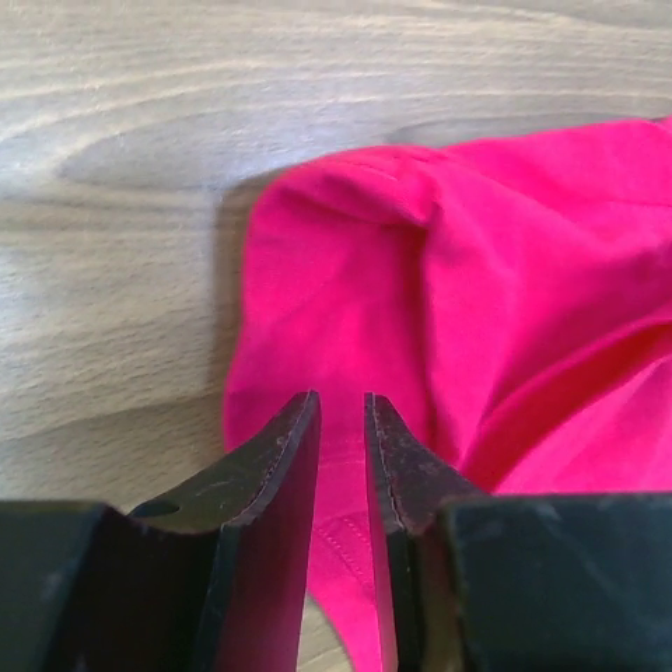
For this frame, decide whether the end effector is aligned with the pink cloth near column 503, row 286 to within 2.2 cm. Yes or no?
No
how far away is the pink cloth from the camera in this shot
Give it in centimeters. No need to be exact.
16
